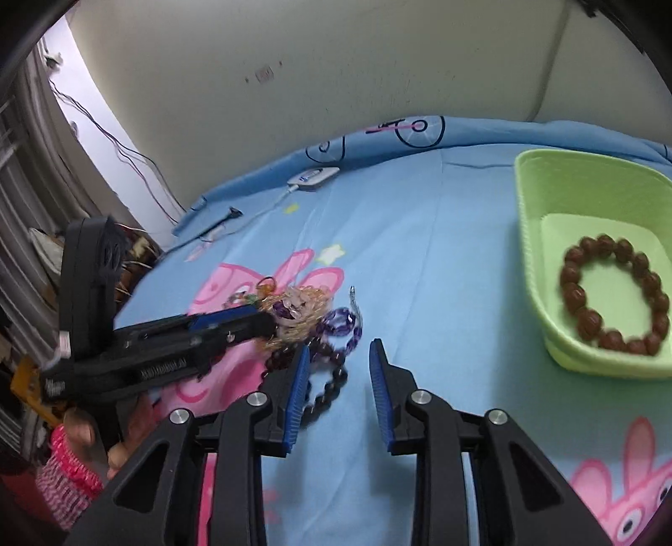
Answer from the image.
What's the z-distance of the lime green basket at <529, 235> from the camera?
9.3 cm
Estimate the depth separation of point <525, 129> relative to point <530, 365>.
9.3 cm
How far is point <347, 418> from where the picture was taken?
13.1 cm
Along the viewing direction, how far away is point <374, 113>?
30.9 cm
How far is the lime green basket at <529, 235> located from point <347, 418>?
13.2 cm
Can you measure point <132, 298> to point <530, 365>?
69.1 cm
